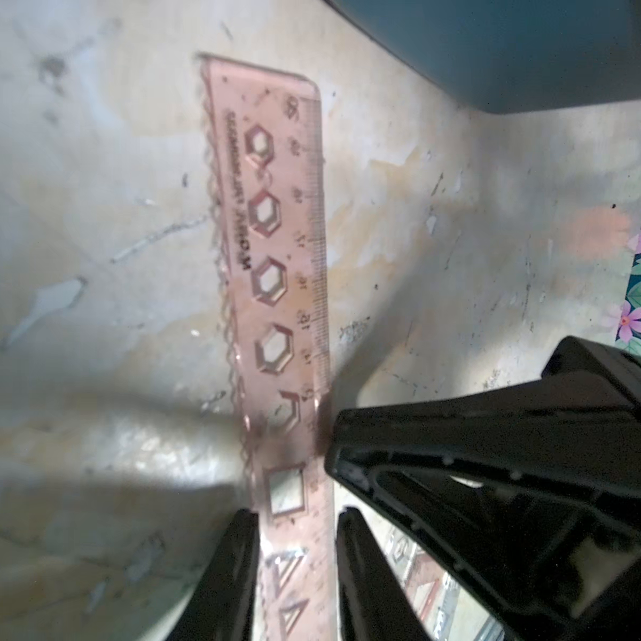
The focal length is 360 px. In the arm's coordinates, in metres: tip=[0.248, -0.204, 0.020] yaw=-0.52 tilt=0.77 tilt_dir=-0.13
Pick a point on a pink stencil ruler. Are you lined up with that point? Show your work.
Pink stencil ruler: pixel (279, 266)
Spot straight below the gripper: (301, 525)
Offset right in the picture ≈ 0.002 m
Offset up in the picture ≈ 0.063 m
Picture right, in the arm's axes = (cos(yaw), sin(yaw)) = (cos(-0.52), sin(-0.52)) = (0.868, -0.497)
Picture up, in the arm's axes = (-sin(yaw), cos(yaw)) = (0.497, 0.868)
Move = offset right · picture right + offset up · picture up = 0.002 · (0.868, -0.497) + 0.063 · (0.497, 0.868) = (0.033, 0.054) m
Goal = tip + move = (0.248, -0.204) + (0.033, 0.054) = (0.281, -0.150) m
Length of the move = √(0.033² + 0.054²) = 0.063 m
Lined up (within 0.02 m)? 0.063 ≥ 0.02, so no
